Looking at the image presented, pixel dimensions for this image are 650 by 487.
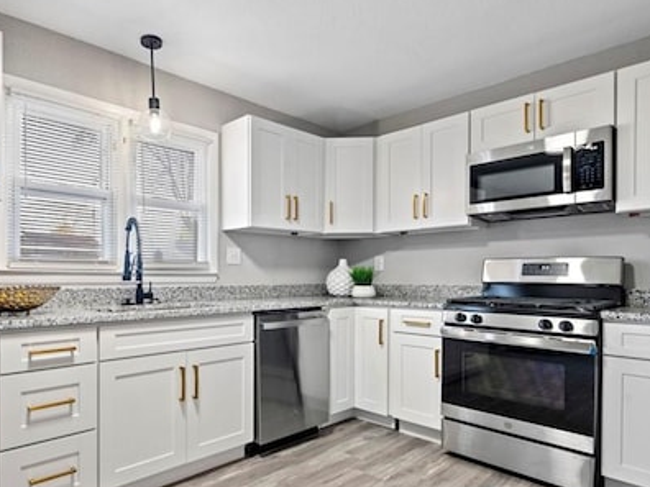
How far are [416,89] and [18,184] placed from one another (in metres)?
2.80

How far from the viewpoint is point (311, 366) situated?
306 cm

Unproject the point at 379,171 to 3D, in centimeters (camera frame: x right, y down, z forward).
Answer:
(42, -58, 388)

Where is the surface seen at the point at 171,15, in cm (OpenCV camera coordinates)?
(-84, -122, 243)

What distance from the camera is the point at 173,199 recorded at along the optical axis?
309 centimetres

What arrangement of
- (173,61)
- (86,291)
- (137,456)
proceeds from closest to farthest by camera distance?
(137,456) → (86,291) → (173,61)

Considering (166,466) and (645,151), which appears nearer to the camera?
(166,466)

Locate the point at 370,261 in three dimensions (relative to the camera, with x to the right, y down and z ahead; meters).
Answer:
(0.38, 0.18, 4.22)

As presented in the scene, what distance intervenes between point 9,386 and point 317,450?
188 centimetres

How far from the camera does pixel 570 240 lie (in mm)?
3206

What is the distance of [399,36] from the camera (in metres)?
2.83

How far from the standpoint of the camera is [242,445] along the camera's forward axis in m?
2.62

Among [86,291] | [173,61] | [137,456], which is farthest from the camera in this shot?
[173,61]

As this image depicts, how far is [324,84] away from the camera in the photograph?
343cm

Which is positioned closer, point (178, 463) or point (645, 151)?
point (178, 463)

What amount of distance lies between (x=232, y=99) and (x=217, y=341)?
6.43 feet

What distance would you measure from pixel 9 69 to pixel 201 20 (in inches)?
42.3

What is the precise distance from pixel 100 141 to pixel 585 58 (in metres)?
3.13

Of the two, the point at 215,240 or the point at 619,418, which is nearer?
the point at 619,418

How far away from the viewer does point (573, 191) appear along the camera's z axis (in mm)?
2901

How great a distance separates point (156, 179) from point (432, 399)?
7.79 ft

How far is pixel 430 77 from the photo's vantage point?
11.2 feet

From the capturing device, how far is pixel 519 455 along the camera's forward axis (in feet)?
8.60
